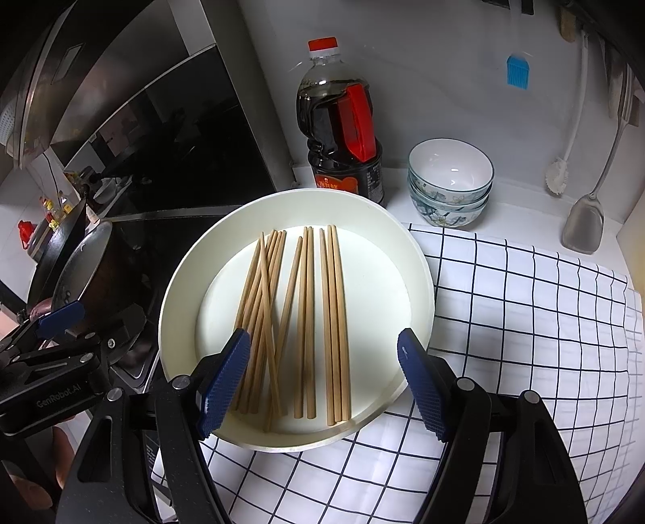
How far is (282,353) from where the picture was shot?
0.820 feet

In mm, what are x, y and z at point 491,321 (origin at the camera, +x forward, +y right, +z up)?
(241, 197, -55)

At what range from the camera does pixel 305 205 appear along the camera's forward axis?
31.4cm

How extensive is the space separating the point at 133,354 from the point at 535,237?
2.217 ft

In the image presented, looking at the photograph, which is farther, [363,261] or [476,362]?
[363,261]

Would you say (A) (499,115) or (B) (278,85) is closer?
(A) (499,115)

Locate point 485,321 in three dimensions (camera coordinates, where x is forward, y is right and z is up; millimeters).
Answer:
(244, 189, -54)

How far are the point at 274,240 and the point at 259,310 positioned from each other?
0.336ft

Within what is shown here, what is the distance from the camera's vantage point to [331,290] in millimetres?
276

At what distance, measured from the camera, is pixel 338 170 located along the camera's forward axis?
0.942ft

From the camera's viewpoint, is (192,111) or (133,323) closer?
(133,323)

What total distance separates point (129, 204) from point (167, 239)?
435 millimetres

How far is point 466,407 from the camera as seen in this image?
6.0 cm

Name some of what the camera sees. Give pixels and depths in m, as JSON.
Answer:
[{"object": "white tabletop", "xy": [520, 218], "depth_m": 0.312}, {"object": "white wall", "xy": [423, 73], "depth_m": 0.226}, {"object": "plate", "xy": [419, 282], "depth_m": 0.219}, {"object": "black grid", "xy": [524, 323], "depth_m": 0.227}]

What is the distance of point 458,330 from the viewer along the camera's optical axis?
246 mm

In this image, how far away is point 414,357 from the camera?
9.4 centimetres

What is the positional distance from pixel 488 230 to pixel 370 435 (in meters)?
0.32

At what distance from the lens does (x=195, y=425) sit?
0.199 ft
